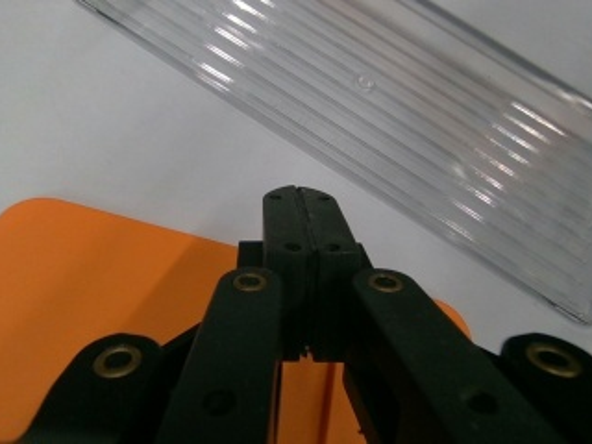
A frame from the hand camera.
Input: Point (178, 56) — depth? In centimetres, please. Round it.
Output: 16
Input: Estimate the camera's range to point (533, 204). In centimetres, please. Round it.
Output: 18
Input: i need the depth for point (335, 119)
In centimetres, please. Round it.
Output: 17
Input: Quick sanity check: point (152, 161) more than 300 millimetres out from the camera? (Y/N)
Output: N
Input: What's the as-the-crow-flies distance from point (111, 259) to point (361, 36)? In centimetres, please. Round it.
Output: 15
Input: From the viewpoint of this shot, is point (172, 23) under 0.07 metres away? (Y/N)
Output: N
